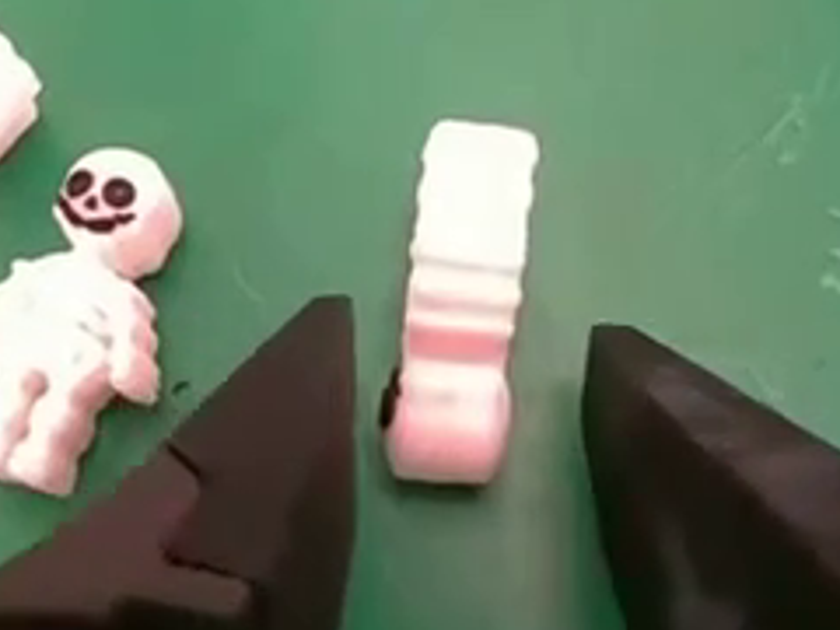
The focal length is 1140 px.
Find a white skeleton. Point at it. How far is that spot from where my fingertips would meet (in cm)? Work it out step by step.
Where the fingertips would meet: pixel (489, 368), depth ≈ 10.9 cm
White skeleton: pixel (460, 306), depth ≈ 11.4 cm
Forward = object depth - fingertip depth = 11.4 - 10.9 = 0.5 cm
Right of the fingertips ≈ -0.2 cm
Down from the fingertips ≈ -0.5 cm
Distance = sqrt(forward^2 + right^2 + down^2) = sqrt(0.5^2 + (-0.2)^2 + (-0.5)^2) = 0.7 cm
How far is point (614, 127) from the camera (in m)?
0.132
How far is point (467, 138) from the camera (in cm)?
12.4
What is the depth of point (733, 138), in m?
0.131
